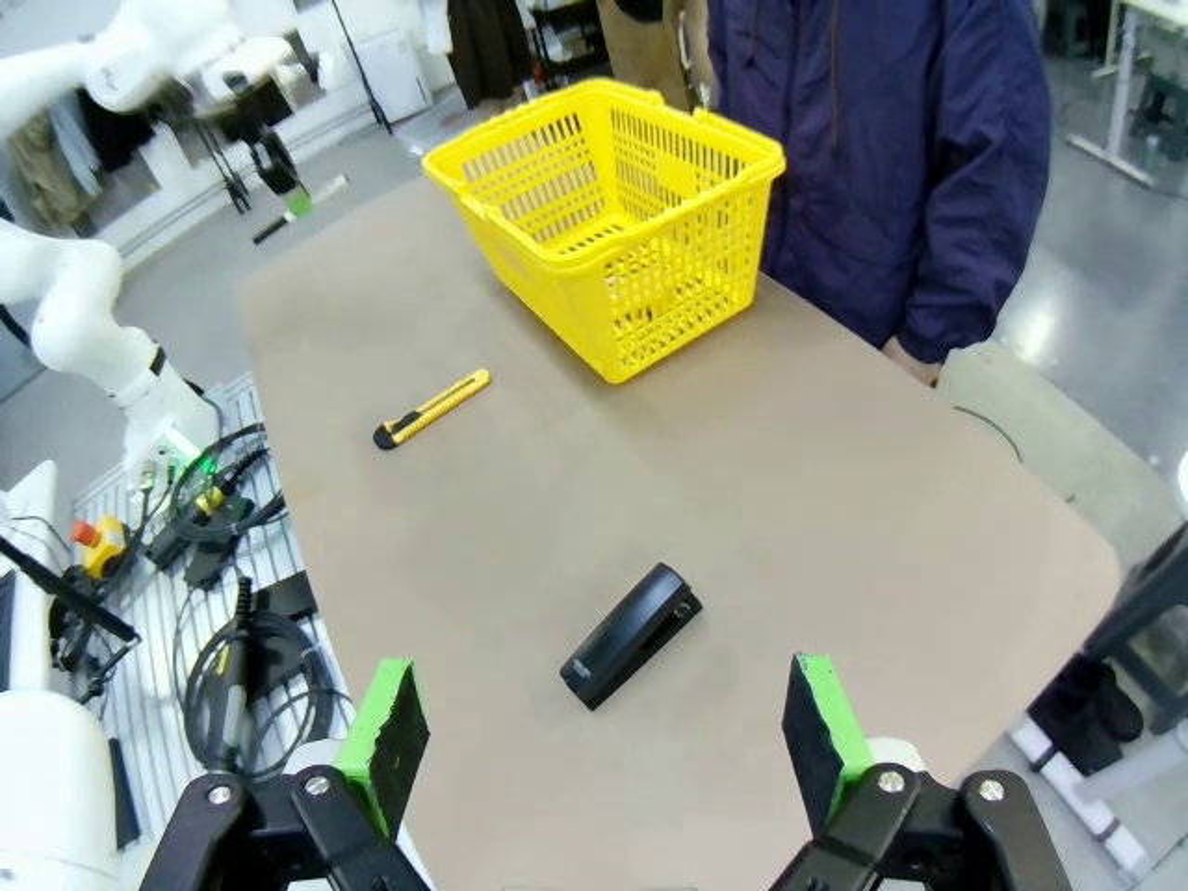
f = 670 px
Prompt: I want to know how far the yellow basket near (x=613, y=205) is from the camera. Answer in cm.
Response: 85.5 cm

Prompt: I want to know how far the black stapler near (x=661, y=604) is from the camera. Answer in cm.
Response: 47.4 cm

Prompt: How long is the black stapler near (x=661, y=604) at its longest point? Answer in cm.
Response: 11.3 cm

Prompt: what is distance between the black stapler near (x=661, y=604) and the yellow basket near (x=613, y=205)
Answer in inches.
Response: 23.1 in

